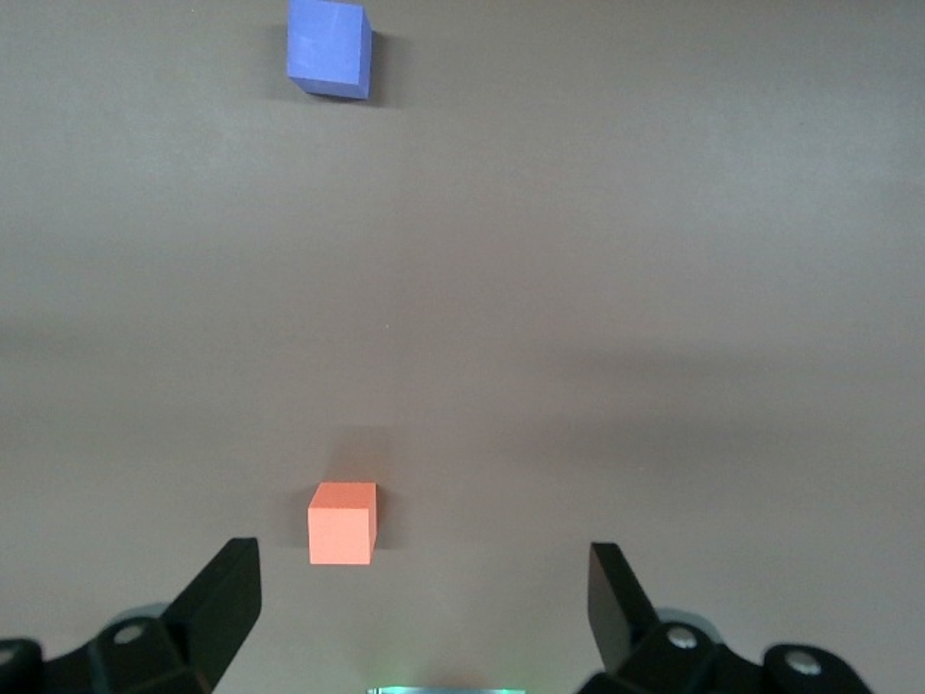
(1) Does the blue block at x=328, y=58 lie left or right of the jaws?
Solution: left
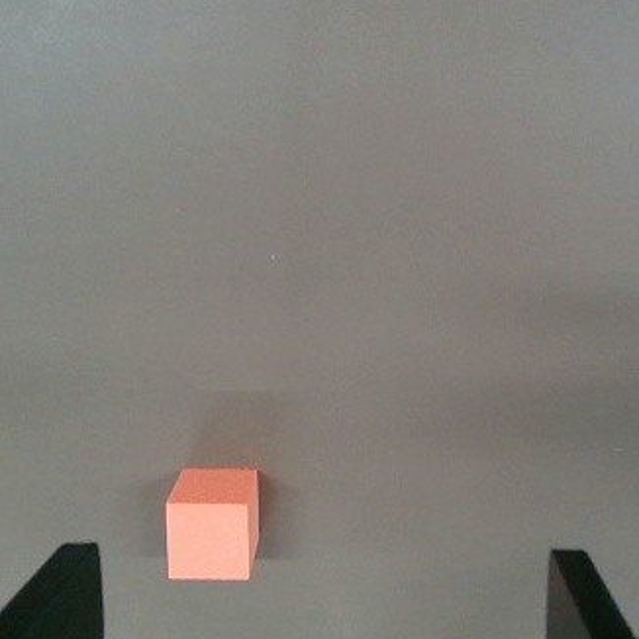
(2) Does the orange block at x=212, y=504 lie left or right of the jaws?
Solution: left
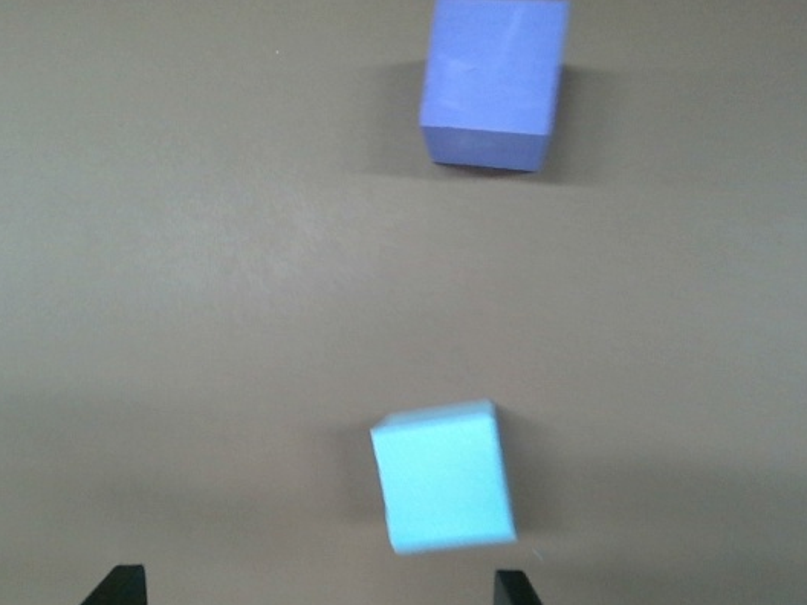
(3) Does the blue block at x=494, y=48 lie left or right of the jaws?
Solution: right
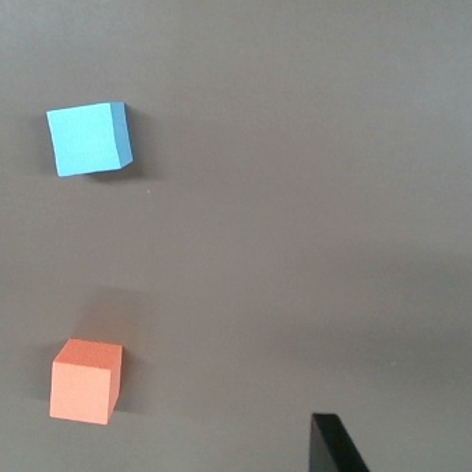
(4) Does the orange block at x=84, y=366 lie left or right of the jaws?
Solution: left
